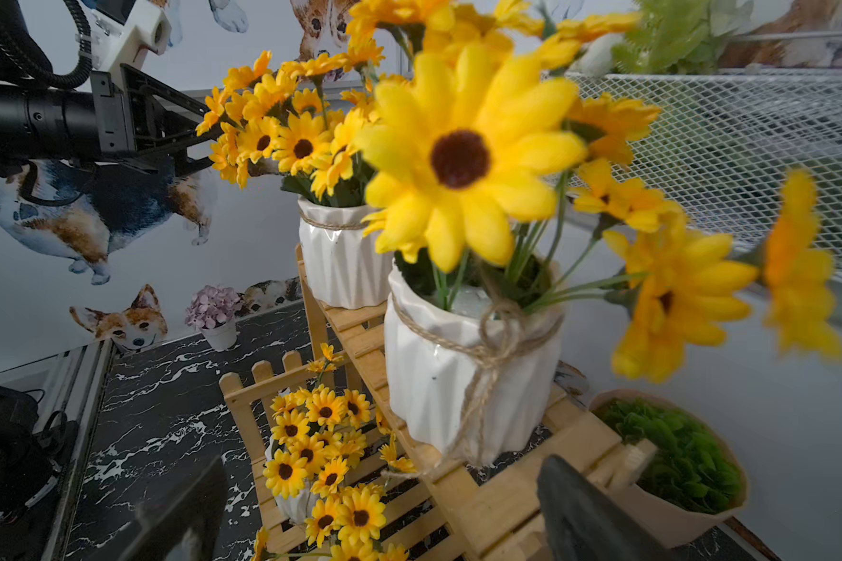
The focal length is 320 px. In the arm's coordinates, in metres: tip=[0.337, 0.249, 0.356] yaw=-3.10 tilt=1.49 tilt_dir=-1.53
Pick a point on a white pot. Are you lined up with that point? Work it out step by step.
White pot: pixel (346, 269)
Going straight down, the gripper lands at: (384, 472)
Gap right in the picture ≈ -0.031 m
Gap up in the picture ≈ 0.167 m
Picture right, in the arm's axes = (cos(yaw), sin(yaw)) = (cos(-3.10), sin(-3.10)) = (-0.999, -0.042)
Picture up, in the arm's axes = (-sin(yaw), cos(yaw)) = (0.042, -0.999)
Move = gap right × picture right + gap up × picture up = -0.031 × (-0.999, -0.042) + 0.167 × (0.042, -0.999) = (0.038, -0.166) m
Goal = tip + move = (0.337, 0.249) + (0.038, -0.166) = (0.375, 0.083) m
Length of the move = √(0.038² + (-0.166)²) = 0.170 m
Lined up (within 0.02 m)? 0.170 ≥ 0.02, so no
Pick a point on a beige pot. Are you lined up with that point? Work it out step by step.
Beige pot: pixel (677, 525)
Going straight down, the gripper lands at: (384, 472)
Gap right in the picture ≈ 0.266 m
Gap up in the picture ≈ 0.093 m, ignoring height (the point only appears below the landing spot because of the viewpoint)
Picture right, in the arm's axes = (cos(yaw), sin(yaw)) = (cos(-3.10), sin(-3.10)) = (-0.999, -0.042)
Picture up, in the arm's axes = (-sin(yaw), cos(yaw)) = (0.042, -0.999)
Move = gap right × picture right + gap up × picture up = 0.266 × (-0.999, -0.042) + 0.093 × (0.042, -0.999) = (-0.262, -0.104) m
Goal = tip + move = (0.337, 0.249) + (-0.262, -0.104) = (0.075, 0.145) m
Length of the move = √((-0.262)² + (-0.104)²) = 0.282 m
Lined up (within 0.02 m)? 0.282 ≥ 0.02, so no
